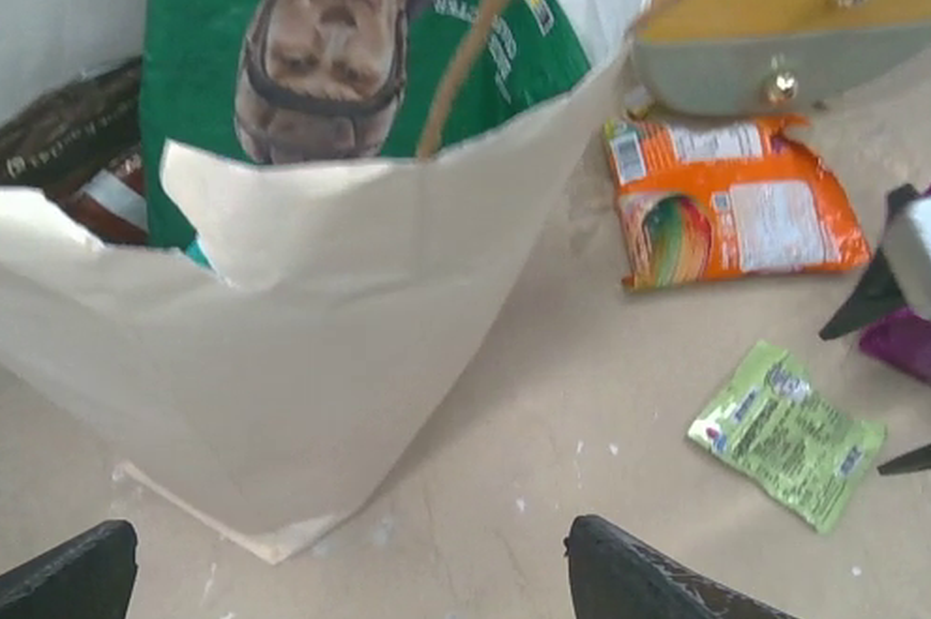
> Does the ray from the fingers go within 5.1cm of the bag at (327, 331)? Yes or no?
yes
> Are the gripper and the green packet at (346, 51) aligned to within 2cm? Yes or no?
yes
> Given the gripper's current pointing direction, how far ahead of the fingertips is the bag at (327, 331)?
~10.3cm
